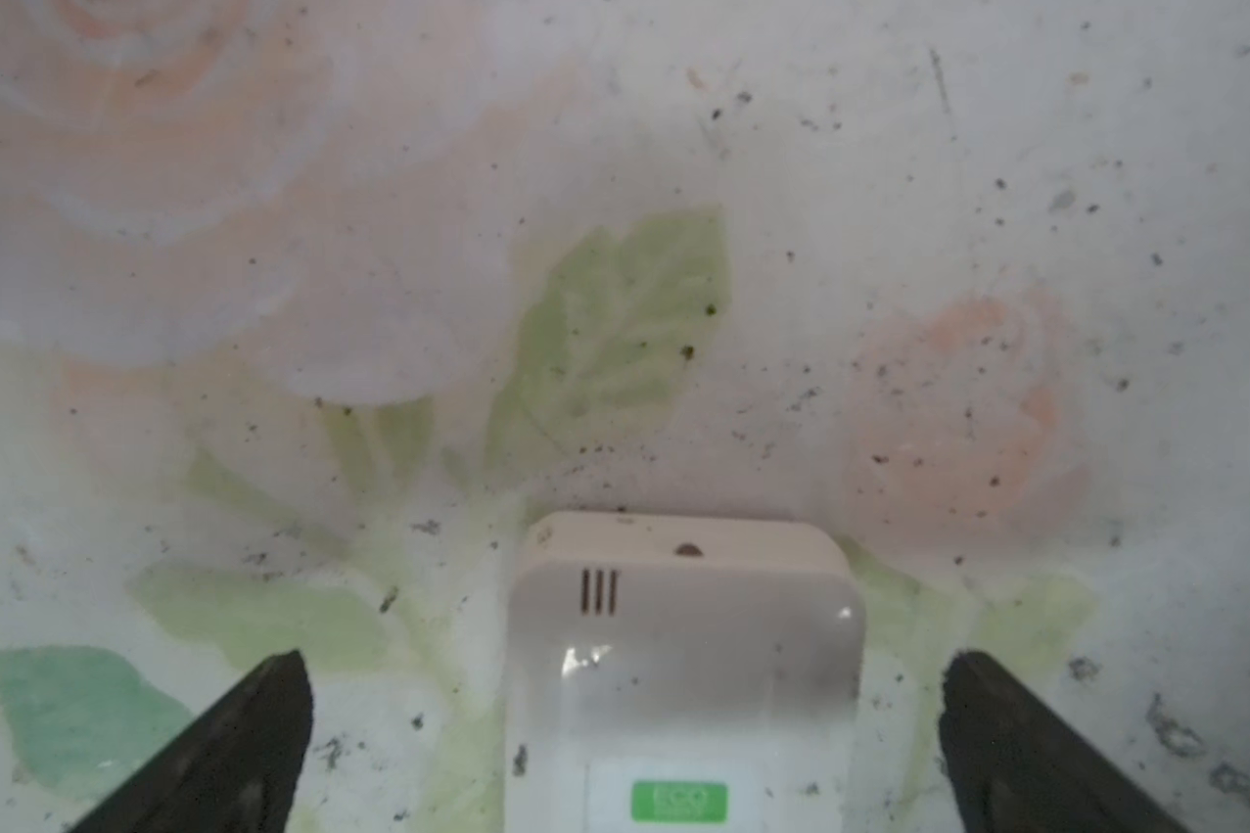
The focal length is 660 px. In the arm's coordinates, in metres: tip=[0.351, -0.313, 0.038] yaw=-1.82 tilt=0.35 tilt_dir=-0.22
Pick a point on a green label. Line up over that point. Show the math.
Green label: pixel (670, 801)
Spot straight below the gripper: (625, 672)
Error right in the picture ≈ 0.007 m
Error up in the picture ≈ -0.022 m
Picture right, in the arm's axes = (cos(yaw), sin(yaw)) = (cos(-1.82), sin(-1.82)) = (-0.247, -0.969)
Picture up, in the arm's axes = (-sin(yaw), cos(yaw)) = (0.969, -0.247)
Move = error right × picture right + error up × picture up = 0.007 × (-0.247, -0.969) + (-0.022) × (0.969, -0.247) = (-0.023, -0.001) m
Target = tip + move = (0.351, -0.313) + (-0.023, -0.001) = (0.328, -0.314) m
Length of the move = √((-0.023)² + (-0.001)²) = 0.023 m
Lined up to begin with (within 0.02 m)? 0.023 ≥ 0.02, so no
